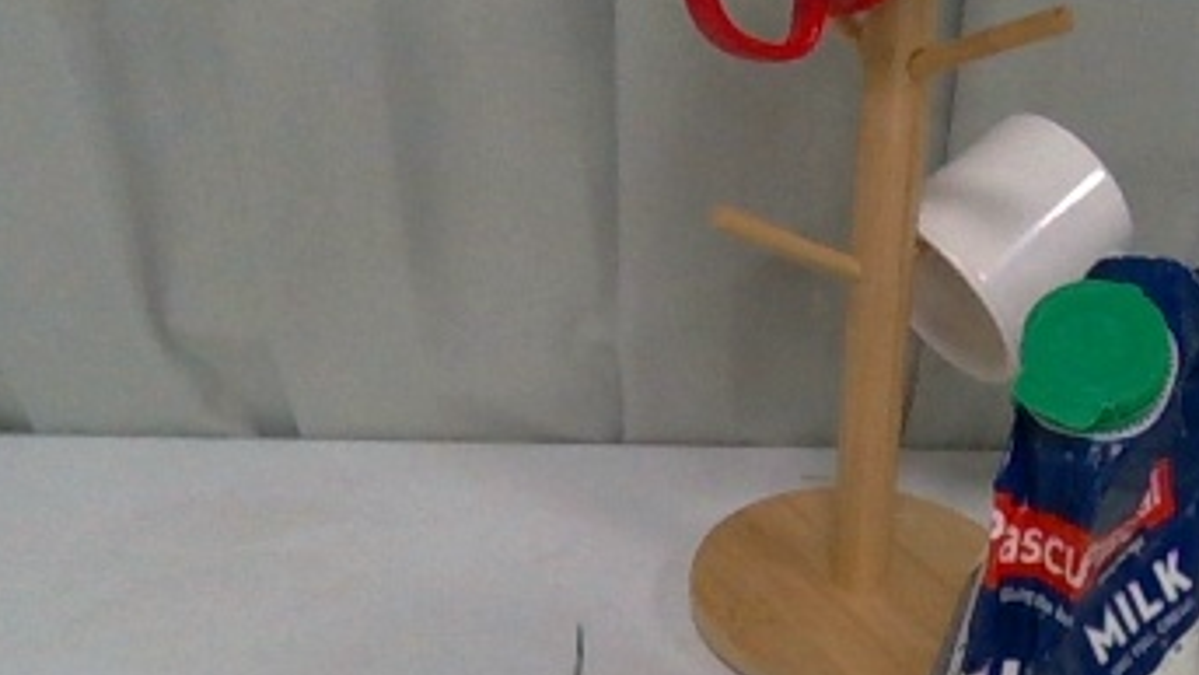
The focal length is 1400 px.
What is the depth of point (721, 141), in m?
0.522
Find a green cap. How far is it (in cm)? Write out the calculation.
Position in the image: (1099, 344)
Edges: (1022, 356), (1172, 356)
Apparent size = 1172 − 1022 = 150 px
Physical size ≈ 3.0 cm
Distance = focal length × physical size ÷ apparent size = 1400 × 3.0 ÷ 150 = 28.0 cm
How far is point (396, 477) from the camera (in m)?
0.599
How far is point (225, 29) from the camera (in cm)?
49.3
